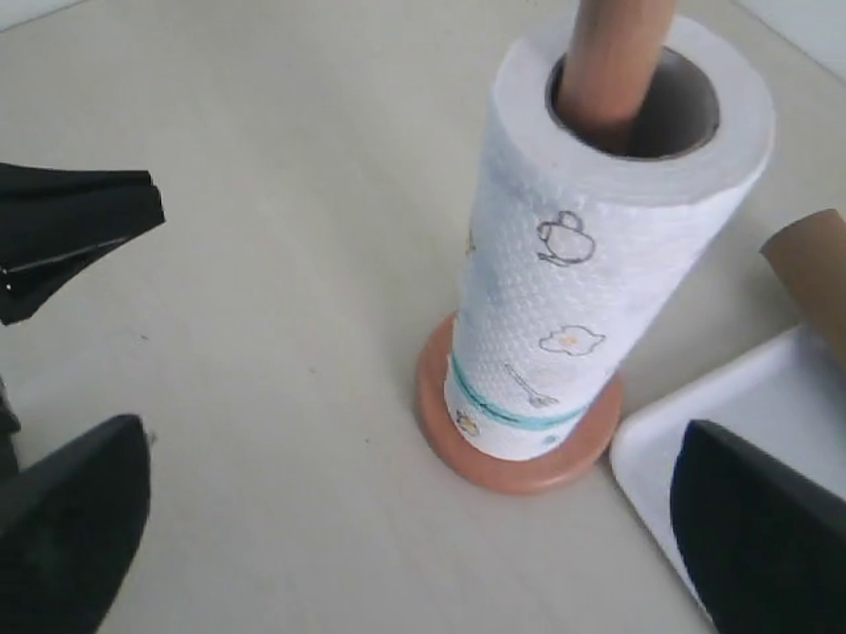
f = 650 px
A cursor meant for the brown cardboard tube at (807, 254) was placed on the roll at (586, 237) by mistake. Which direction, as seen in this photo, corrects it: right or left? right
For which would a laser rangefinder at the camera measure a longer light flight time: the roll or the brown cardboard tube? the brown cardboard tube
If the camera had to dodge the brown cardboard tube, which way should it dodge, right or left? left
The roll lands on which side, left or right, if the image is flipped side-to-side? left
Is it true that the roll is closer to the camera than the brown cardboard tube? yes
